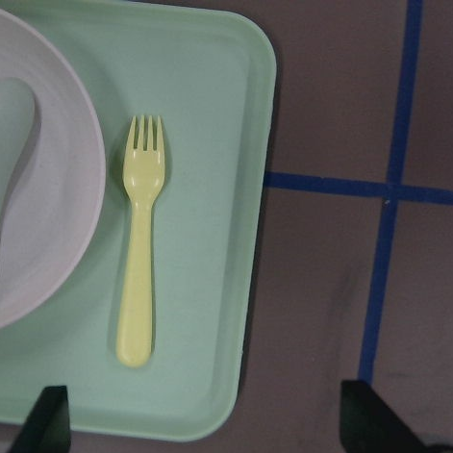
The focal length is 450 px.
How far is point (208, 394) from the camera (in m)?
0.287
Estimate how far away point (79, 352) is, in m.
0.288
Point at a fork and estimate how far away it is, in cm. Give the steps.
Position in the image: (143, 163)
Edges: (136, 367), (146, 119)
Span in pixels = √((146 - 136)² + (367 - 119)²) = 248 px
Actual span ≈ 15.8 cm
Depth = focal length · actual span / span in pixels = 450 · 15.8 / 248 = 28.7 cm
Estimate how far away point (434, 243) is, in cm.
28.4
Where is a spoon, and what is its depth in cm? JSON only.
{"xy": [3, 113], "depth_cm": 27.8}
